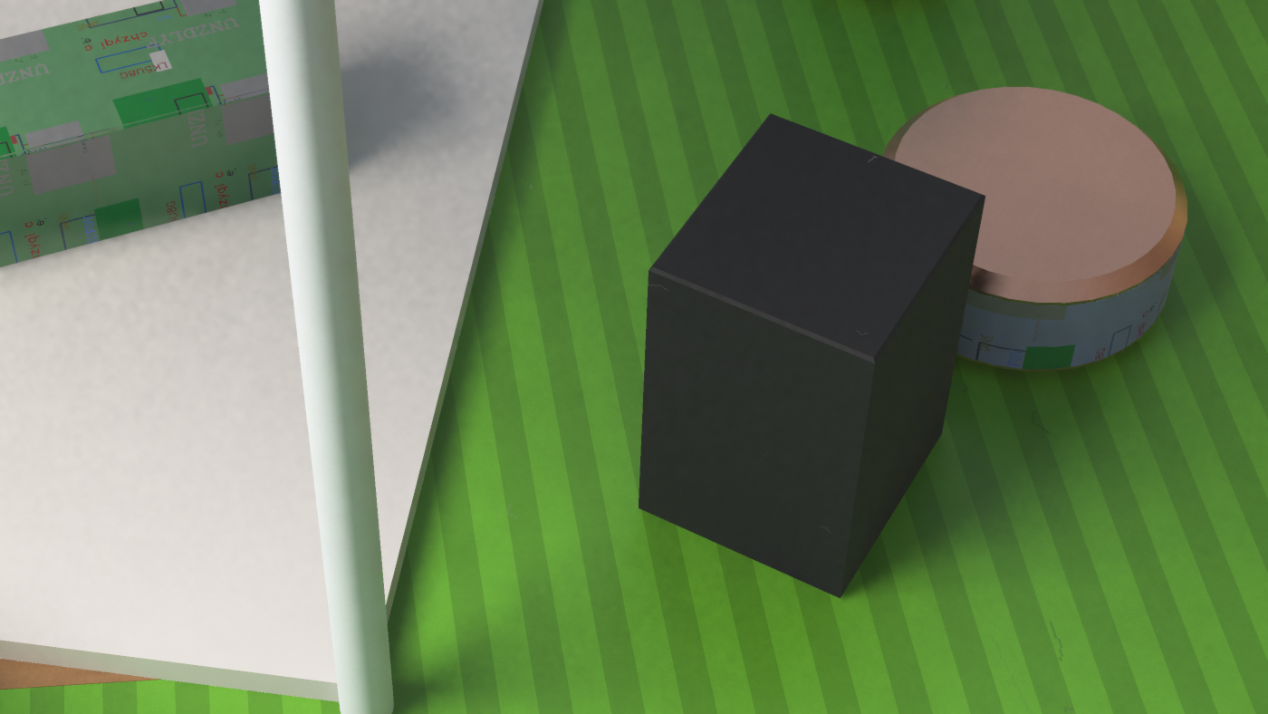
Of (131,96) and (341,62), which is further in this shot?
(341,62)

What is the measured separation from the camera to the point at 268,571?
1.965 ft

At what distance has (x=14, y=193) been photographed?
649mm

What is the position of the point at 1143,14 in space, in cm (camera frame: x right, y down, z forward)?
(16.1, -10.8, 76.5)

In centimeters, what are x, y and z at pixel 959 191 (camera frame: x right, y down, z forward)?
(7.8, -4.0, 57.9)

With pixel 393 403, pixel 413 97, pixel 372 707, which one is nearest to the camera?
pixel 372 707

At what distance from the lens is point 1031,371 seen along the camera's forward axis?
656 mm

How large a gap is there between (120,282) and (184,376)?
41 millimetres

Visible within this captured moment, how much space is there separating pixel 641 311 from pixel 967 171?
0.320ft

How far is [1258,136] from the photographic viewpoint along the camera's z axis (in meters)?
0.73

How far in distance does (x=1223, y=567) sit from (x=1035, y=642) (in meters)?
0.06

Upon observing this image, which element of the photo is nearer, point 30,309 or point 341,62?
point 30,309

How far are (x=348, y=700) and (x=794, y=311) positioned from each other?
0.460ft

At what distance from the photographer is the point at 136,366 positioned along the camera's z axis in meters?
0.64

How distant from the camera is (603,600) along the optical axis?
1.988 ft

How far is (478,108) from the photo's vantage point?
71.6 cm

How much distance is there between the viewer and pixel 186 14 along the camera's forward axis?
68.0 centimetres

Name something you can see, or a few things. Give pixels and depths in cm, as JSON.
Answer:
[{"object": "can", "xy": [1053, 223], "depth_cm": 65.1}]
